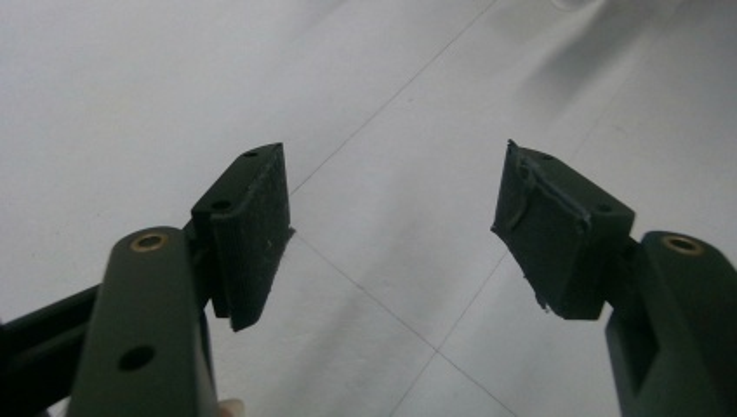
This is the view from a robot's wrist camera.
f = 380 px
(1) Nearer to camera: the point at x=301, y=66, or the point at x=327, y=157?
(a) the point at x=301, y=66
(b) the point at x=327, y=157
Solution: (b)
(2) Answer this for the image: the point at x=233, y=353 closer to the camera than the point at x=381, y=127?
(a) No
(b) Yes
Solution: (b)
(3) Tell me the distance from the camera to the point at x=404, y=40.
(a) 223 mm
(b) 154 mm
(c) 322 mm
Solution: (a)
(4) What's the distance from my viewpoint to the point at x=235, y=292?
(a) 55 mm
(b) 82 mm
Solution: (b)
(5) How far off is the point at x=675, y=334 from whoever took this picture?
(a) 102 mm
(b) 57 mm
Solution: (b)
(6) What distance is there between the point at x=327, y=157 and the point at x=233, y=353?
(a) 97 mm
(b) 143 mm
Solution: (a)
